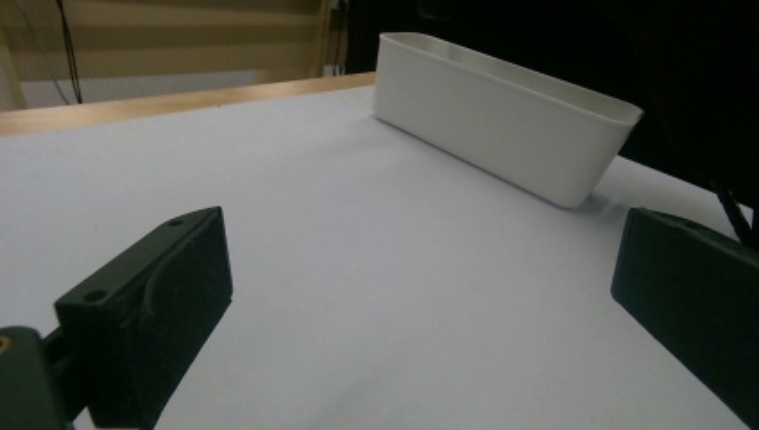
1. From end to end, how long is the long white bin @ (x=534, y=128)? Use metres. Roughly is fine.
0.26m
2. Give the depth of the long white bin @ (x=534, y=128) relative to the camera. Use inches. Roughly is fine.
14in
